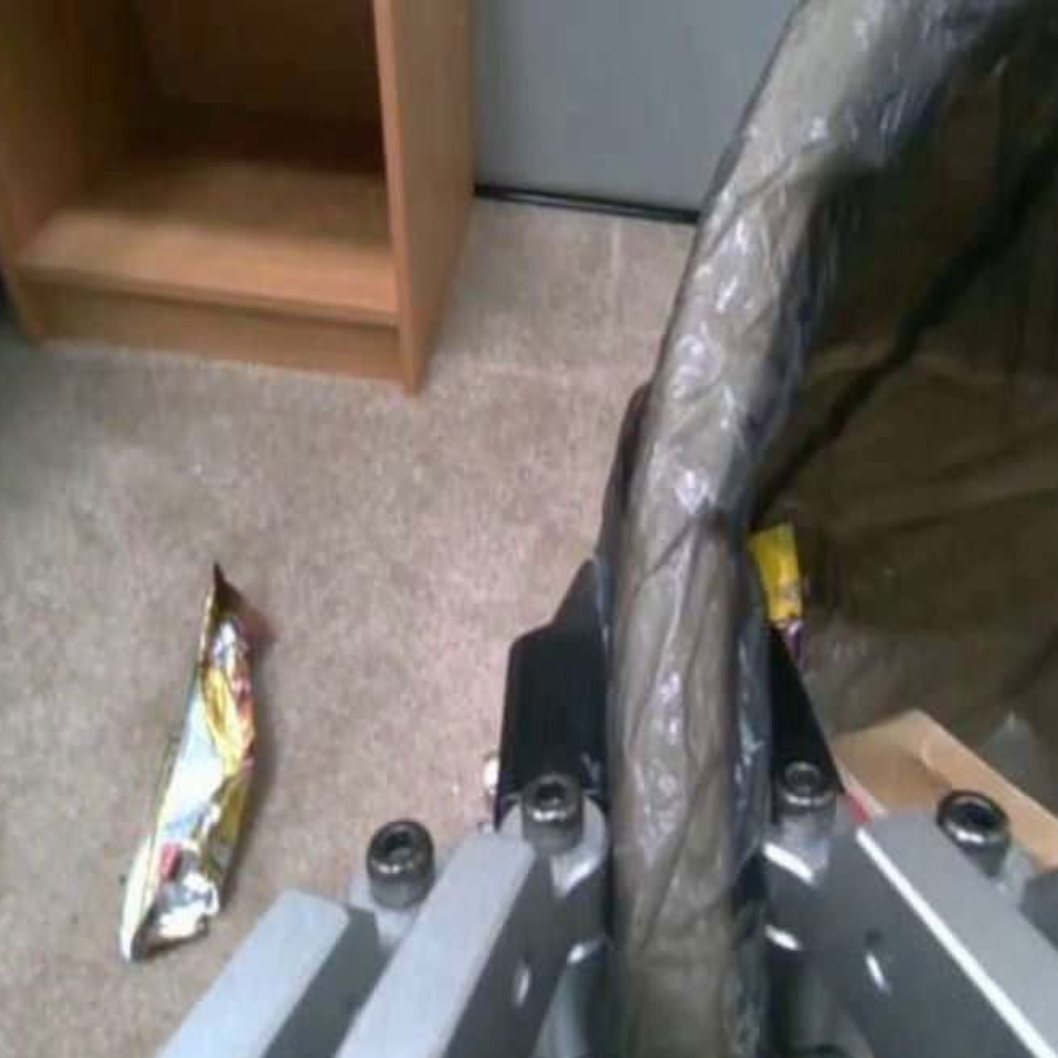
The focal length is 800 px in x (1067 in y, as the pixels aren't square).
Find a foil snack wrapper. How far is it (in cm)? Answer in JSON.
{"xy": [195, 753], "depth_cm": 54.1}
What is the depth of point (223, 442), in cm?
73.7
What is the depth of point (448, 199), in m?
0.832
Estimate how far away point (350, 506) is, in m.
0.710
